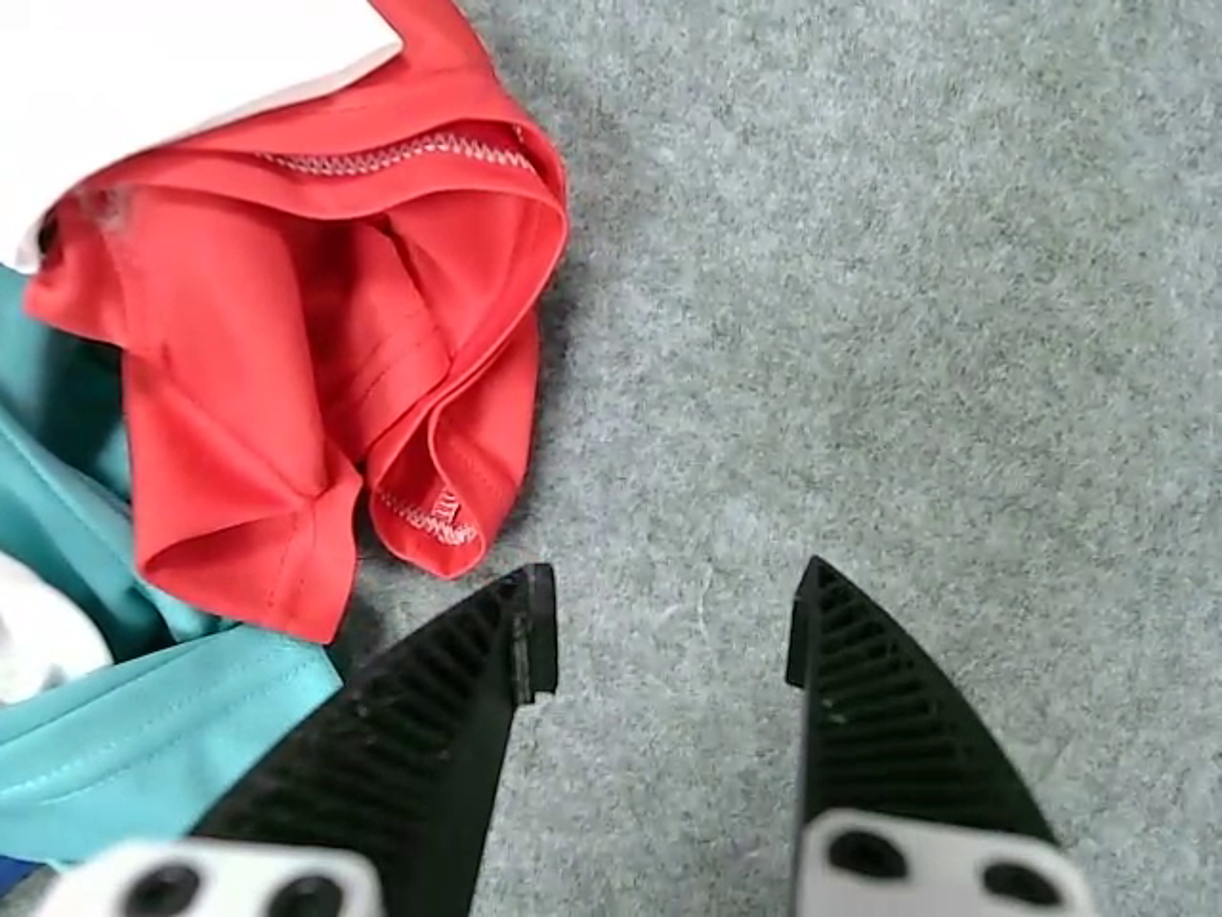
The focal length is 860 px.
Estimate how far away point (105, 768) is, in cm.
18.4
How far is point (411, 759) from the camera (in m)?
0.09
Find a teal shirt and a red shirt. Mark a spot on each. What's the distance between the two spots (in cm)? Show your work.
Teal shirt: at (125, 753), depth: about 18.6 cm
Red shirt: at (316, 276), depth: about 20.3 cm
Difference across the image: about 11.1 cm
Depth difference = 20.3 - 18.6 = 1.7 cm
Total distance = sqrt(difference across the image^2 + depth difference^2) = sqrt(11.1^2 + 1.7^2) = 11.2 cm
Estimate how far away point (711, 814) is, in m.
0.26
